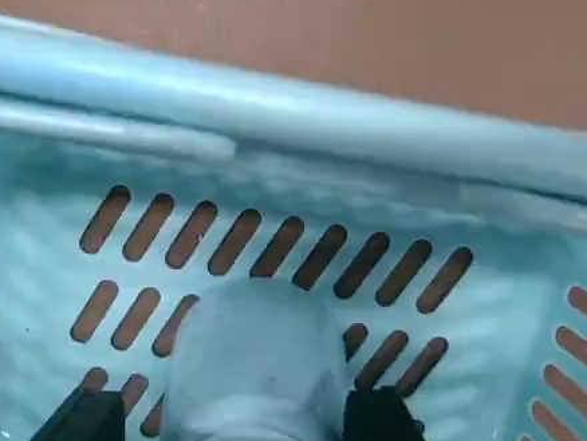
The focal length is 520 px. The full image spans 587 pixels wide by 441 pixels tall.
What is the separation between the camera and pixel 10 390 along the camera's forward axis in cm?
22.4

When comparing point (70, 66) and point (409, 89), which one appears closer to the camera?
point (70, 66)

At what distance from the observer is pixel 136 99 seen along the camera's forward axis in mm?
61

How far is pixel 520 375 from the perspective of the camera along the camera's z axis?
23.0 centimetres

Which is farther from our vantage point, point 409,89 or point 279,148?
point 409,89

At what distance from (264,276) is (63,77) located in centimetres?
16.4

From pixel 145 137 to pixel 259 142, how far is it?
14 millimetres

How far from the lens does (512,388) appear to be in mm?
232

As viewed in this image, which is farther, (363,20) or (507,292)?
(507,292)

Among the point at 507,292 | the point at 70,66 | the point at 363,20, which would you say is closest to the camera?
the point at 70,66

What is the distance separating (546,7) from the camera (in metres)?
0.204

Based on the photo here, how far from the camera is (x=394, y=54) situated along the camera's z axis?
20.5 centimetres

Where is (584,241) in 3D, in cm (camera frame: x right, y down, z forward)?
(11.1, 0.8, 20.2)

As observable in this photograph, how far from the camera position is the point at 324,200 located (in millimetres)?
214

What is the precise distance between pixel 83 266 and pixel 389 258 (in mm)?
129

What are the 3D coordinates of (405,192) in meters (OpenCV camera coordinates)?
(0.016, -0.004, 0.074)

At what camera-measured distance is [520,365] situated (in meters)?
0.230

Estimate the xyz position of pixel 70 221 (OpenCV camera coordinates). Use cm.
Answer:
(-9.2, 0.1, 21.0)

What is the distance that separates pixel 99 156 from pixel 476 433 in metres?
0.206

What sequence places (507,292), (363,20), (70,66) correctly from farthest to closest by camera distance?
(507,292) > (363,20) > (70,66)

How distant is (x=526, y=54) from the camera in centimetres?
20.7

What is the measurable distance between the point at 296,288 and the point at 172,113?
0.522 ft
